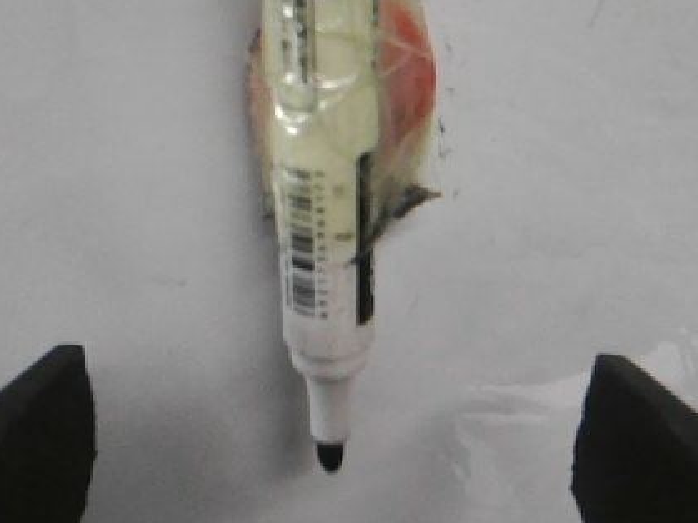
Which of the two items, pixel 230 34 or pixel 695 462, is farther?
pixel 230 34

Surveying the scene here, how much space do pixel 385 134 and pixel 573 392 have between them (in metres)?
0.07

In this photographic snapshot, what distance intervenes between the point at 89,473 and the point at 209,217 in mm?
44

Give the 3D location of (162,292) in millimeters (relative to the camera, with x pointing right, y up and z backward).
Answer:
(-32, -5, -143)

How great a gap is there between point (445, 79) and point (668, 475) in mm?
69

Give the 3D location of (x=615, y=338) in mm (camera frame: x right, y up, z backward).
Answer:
(50, -14, -159)

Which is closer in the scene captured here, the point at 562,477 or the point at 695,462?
the point at 695,462

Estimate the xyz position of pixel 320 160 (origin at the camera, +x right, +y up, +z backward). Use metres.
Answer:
(-0.004, 0.014, -0.111)

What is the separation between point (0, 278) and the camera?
0.14m

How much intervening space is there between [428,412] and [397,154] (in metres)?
0.06

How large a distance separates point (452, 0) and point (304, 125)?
0.04 metres

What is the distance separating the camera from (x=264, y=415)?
0.16 meters

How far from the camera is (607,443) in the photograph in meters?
0.11

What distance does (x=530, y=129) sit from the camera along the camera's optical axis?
13.9 centimetres

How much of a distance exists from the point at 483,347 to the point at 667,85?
0.06 meters

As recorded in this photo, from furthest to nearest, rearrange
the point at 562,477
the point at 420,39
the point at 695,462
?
the point at 562,477
the point at 420,39
the point at 695,462

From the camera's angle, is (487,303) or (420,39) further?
(487,303)

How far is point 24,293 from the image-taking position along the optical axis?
140mm

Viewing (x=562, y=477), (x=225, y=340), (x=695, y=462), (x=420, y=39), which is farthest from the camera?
(x=562, y=477)

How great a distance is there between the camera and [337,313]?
0.402 feet

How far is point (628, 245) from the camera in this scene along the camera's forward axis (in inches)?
5.94

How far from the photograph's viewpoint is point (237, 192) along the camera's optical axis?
0.448 ft

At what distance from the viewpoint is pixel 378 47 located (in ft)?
0.35
